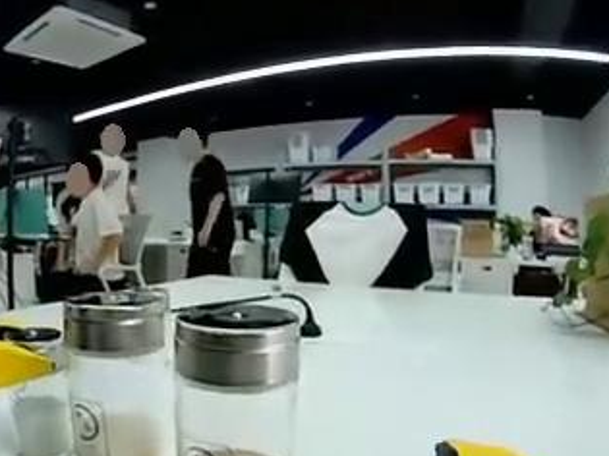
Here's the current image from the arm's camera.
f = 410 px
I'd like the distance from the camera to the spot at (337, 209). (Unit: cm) Estimated at 131.7 cm.
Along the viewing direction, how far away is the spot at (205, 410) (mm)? Around 142 mm.
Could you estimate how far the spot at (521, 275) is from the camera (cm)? Roughly 278.8 cm.
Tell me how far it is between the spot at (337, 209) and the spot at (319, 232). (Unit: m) The distance is about 0.096 m.
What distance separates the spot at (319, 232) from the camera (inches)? 50.9 in.
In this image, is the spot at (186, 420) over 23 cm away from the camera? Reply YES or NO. NO
